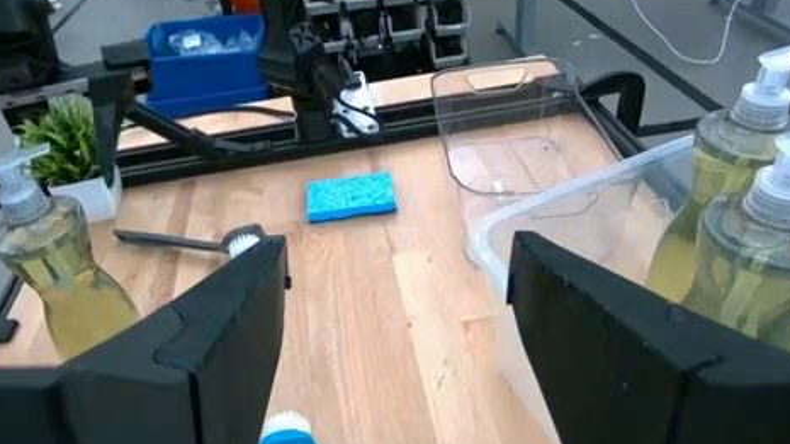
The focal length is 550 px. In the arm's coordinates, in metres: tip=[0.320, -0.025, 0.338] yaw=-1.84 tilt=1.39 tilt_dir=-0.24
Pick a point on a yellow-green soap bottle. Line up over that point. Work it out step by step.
Yellow-green soap bottle: at (736, 133)
Where the gripper would land: below the image
Gap right in the image ≈ 0.225 m
Gap up in the image ≈ 0.219 m
Image right, in the arm's axes = (cos(yaw), sin(yaw)) = (cos(-1.84), sin(-1.84)) = (-0.266, -0.964)
Image up, in the arm's axes = (-sin(yaw), cos(yaw)) = (0.964, -0.266)
Move = gap right × image right + gap up × image up = 0.225 × (-0.266, -0.964) + 0.219 × (0.964, -0.266) = (0.151, -0.275) m
Target = tip + move = (0.320, -0.025) + (0.151, -0.275) = (0.471, -0.300) m
Length of the move = √(0.151² + (-0.275)²) = 0.314 m
Lined up before the move (within 0.02 m)? 0.314 ≥ 0.02, so no
